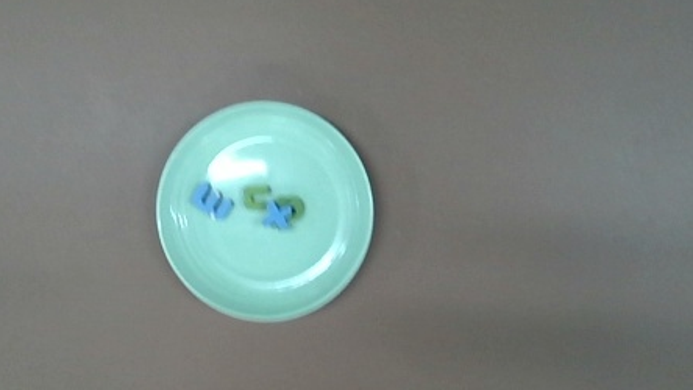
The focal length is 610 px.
width (the green plate @ (259, 278)) (centimetres) ... 20.2
estimated depth of the green plate @ (259, 278) (centimetres) ... 58.3
